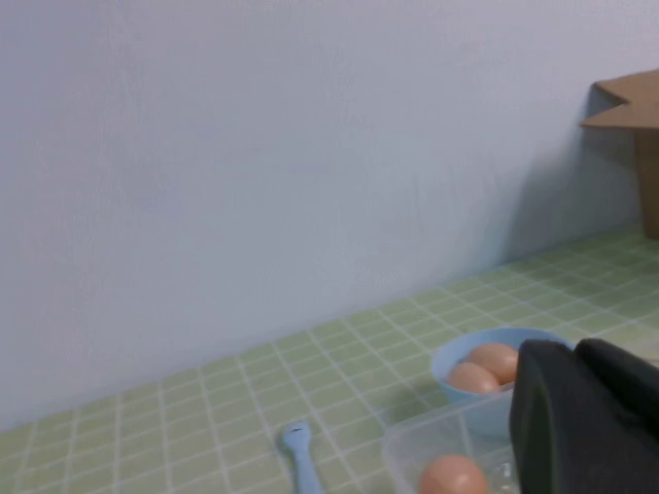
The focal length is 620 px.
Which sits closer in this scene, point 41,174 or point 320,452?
point 320,452

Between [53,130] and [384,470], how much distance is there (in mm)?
476

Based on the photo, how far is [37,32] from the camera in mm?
632

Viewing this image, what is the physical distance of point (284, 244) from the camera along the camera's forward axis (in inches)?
30.22

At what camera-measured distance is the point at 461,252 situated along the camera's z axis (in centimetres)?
84.9

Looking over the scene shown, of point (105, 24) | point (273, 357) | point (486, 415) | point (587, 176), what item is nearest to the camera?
point (486, 415)

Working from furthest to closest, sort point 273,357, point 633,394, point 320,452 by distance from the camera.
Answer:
point 273,357 → point 320,452 → point 633,394

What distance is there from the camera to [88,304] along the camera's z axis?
716 mm

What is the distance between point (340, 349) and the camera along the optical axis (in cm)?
74.0

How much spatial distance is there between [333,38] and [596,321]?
1.395 ft

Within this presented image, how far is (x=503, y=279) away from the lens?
839mm

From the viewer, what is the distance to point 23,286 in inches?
27.21

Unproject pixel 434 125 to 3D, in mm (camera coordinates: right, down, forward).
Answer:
(129, -161, 790)

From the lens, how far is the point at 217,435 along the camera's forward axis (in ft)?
2.010

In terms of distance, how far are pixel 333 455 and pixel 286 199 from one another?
1.074 ft

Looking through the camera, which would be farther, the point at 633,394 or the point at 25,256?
the point at 25,256

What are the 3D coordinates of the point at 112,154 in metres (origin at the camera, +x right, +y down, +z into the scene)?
(-0.237, -0.106, 0.682)

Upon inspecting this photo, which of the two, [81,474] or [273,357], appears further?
[273,357]

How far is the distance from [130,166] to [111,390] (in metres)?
0.268

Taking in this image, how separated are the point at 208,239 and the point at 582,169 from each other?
52.1cm

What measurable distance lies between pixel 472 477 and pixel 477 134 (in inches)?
20.14

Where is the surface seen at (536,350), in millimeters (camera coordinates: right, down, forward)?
(35, 17, 109)

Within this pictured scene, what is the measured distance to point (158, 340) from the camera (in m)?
0.750
